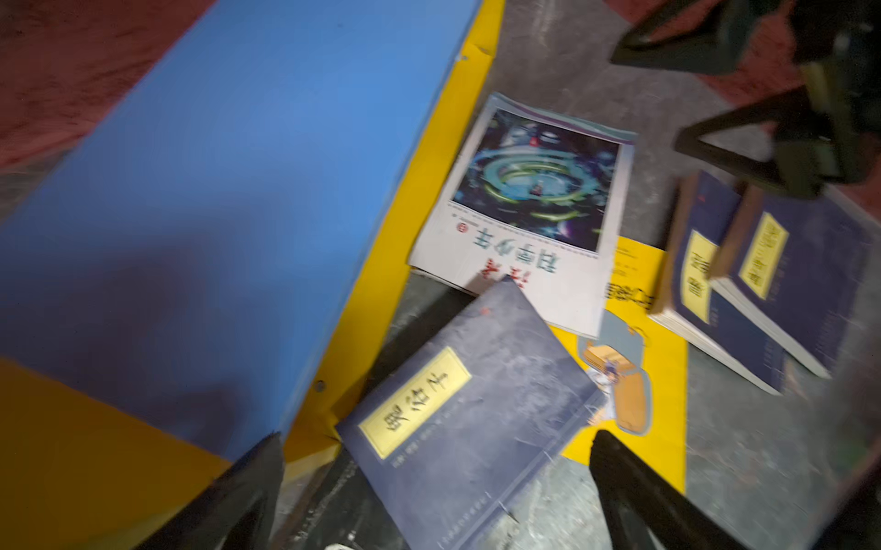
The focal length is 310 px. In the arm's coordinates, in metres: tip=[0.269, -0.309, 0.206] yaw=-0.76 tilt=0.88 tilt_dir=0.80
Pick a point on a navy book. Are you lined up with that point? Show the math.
Navy book: pixel (457, 430)
Spot straight below the gripper: (430, 432)
Error right in the image ~ 0.021 m
Error up in the image ~ 0.001 m
Image right, in the arm's axes = (cos(yaw), sin(yaw)) = (cos(-0.76), sin(-0.76)) = (0.725, -0.689)
Image up, in the arm's axes = (-sin(yaw), cos(yaw)) = (0.689, 0.725)
Move = error right * image right + error up * image up = 0.021 * (0.725, -0.689) + 0.001 * (0.689, 0.725) = (0.016, -0.014) m
Goal = tip + move = (0.269, -0.309) + (0.016, -0.014) = (0.285, -0.323) m
Distance to move = sqrt(0.016**2 + (-0.014)**2) = 0.021 m
Lined up (within 0.02 m)? 0.021 >= 0.02, so no
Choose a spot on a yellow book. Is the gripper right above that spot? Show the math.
Yellow book: pixel (634, 361)
Spot straight below the gripper: (430, 432)
Error right in the image ~ 0.187 m
Error up in the image ~ 0.052 m
Image right, in the arm's axes = (cos(yaw), sin(yaw)) = (cos(-0.76), sin(-0.76)) = (0.725, -0.689)
Image up, in the arm's axes = (-sin(yaw), cos(yaw)) = (0.689, 0.725)
Move = error right * image right + error up * image up = 0.187 * (0.725, -0.689) + 0.052 * (0.689, 0.725) = (0.171, -0.091) m
Goal = tip + move = (0.269, -0.309) + (0.171, -0.091) = (0.440, -0.400) m
Distance to move = sqrt(0.171**2 + (-0.091)**2) = 0.194 m
Lined up (within 0.02 m)? 0.194 >= 0.02, so no
